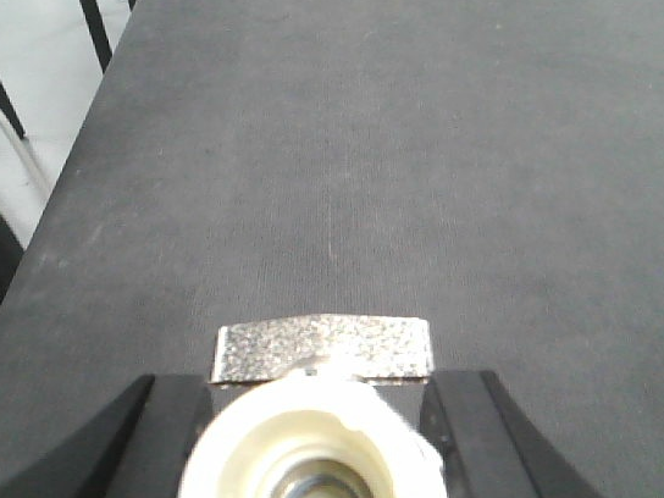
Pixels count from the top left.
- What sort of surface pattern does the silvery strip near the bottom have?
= Speckled and grainy
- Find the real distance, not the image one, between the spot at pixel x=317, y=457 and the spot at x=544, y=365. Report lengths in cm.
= 30.7
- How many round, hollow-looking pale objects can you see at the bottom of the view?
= Just one
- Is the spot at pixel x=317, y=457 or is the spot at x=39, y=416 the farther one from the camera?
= spot at x=39, y=416
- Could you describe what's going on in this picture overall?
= The view looks across a wide, mostly empty dark grey surface, with a pale floor and some thin black legs at the upper left. At the bottom are a round, cream-white hollow object with a metallic center, a silvery piece just behind it, and dark blurry parts on either side.
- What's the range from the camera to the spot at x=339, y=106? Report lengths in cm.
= 56.3
